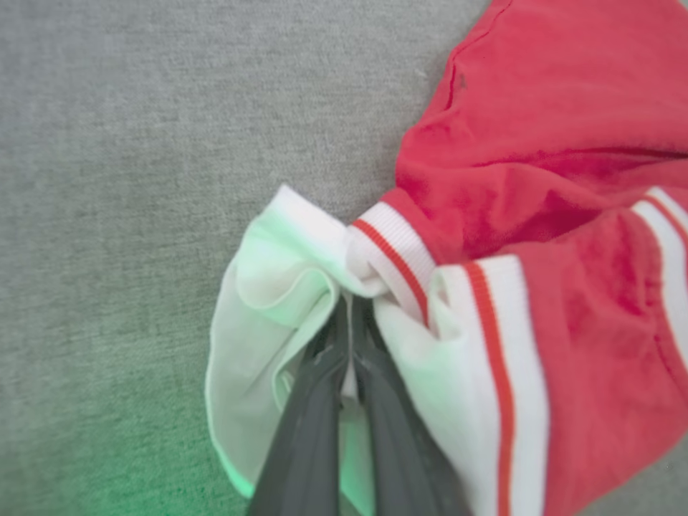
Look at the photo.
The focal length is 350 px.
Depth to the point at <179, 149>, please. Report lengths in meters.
~0.122 m
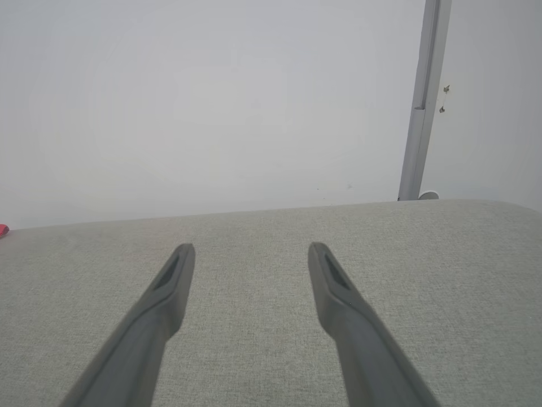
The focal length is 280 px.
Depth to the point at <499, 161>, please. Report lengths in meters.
~0.648 m
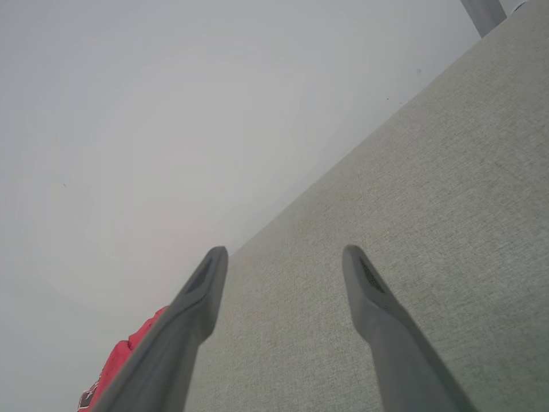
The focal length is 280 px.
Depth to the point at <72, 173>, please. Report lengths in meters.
~0.612 m
